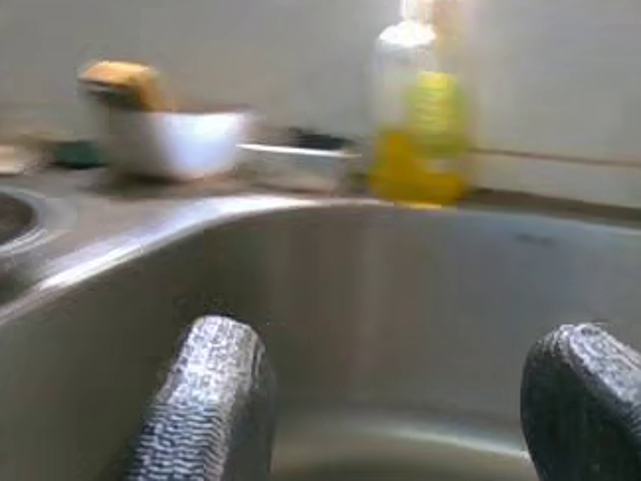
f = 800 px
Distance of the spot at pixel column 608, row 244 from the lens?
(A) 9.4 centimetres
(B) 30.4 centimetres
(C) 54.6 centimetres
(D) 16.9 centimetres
(C)
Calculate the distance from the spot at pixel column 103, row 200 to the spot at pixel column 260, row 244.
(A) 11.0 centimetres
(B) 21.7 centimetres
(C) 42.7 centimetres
(A)
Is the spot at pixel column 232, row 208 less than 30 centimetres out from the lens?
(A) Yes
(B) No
(B)
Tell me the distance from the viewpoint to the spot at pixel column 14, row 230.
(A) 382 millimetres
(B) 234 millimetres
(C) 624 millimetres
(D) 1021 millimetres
(A)
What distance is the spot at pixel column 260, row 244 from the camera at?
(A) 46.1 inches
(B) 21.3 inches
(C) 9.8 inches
(B)
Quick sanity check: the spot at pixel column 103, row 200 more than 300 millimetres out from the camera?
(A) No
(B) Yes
(B)
